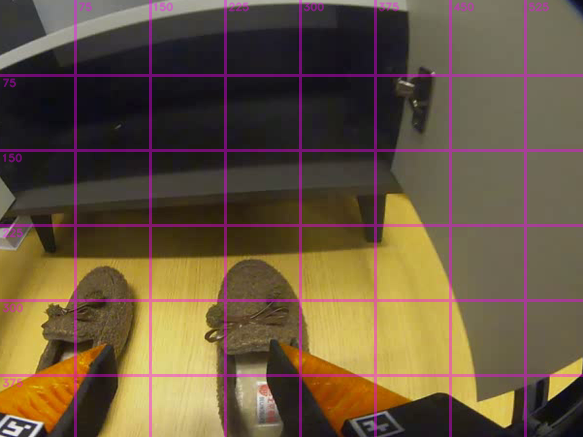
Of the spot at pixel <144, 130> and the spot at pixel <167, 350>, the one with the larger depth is the spot at pixel <144, 130>.
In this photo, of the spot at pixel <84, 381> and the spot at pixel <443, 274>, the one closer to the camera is the spot at pixel <84, 381>.
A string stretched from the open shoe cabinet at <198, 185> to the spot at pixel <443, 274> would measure 32.9 cm.
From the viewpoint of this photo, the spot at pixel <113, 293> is 27.3 cm away.
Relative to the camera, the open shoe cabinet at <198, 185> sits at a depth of 30.0 cm.
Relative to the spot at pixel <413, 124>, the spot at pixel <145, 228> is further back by 16.9 cm.
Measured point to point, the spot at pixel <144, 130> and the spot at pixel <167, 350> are 33.6 cm apart.
